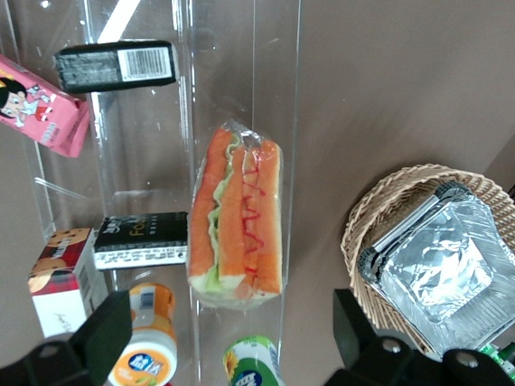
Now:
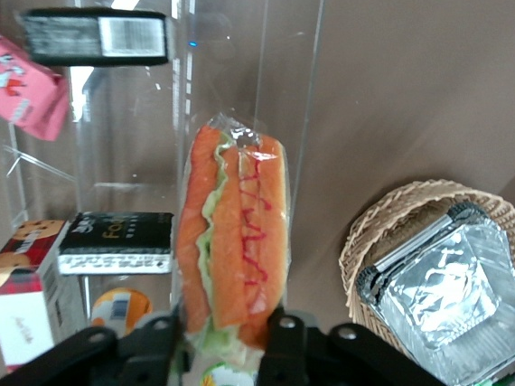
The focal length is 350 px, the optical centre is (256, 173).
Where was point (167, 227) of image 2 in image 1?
[184, 223]
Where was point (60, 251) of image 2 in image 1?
[95, 250]
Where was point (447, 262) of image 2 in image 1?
[441, 239]
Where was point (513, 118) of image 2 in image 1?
[489, 102]
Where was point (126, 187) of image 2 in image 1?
[142, 193]
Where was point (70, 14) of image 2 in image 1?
[93, 50]
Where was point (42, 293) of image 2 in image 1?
[78, 290]
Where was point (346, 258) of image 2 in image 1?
[347, 243]
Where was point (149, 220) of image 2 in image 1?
[167, 218]
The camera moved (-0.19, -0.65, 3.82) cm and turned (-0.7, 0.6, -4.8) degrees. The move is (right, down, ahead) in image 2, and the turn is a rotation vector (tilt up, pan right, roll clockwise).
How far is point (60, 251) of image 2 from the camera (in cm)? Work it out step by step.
Match in image 1: (95, 250)
Lens distortion: small
Without the rotation = (95, 250) rotated by (0.7, -0.6, 4.8) degrees = (85, 232)
Parallax in x = 85 − 60 = 25 px
Pixels from centre = 85 − 256 = -171 px
Depth = (focal length × move right − pixels from centre × move ahead) ÷ parallax = (350 × (-0.19) − (-171) × 3.82) ÷ 25 = (-66.5 − (-653.22)) ÷ 25 = 586.72 ÷ 25 = 23.5 cm
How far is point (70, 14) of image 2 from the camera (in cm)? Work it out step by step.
Match in image 1: (93, 50)
Lens distortion: small
Without the rotation = (93, 50) rotated by (0.7, -0.6, 4.8) degrees = (99, 31)
Parallax in x = 99 − 70 = 29 px
Pixels from centre = 99 − 256 = -157 px
Depth = (focal length × move right − pixels from centre × move ahead) ÷ parallax = (350 × (-0.19) − (-157) × 3.82) ÷ 29 = (-66.5 − (-599.74)) ÷ 29 = 533.24 ÷ 29 = 18.4 cm
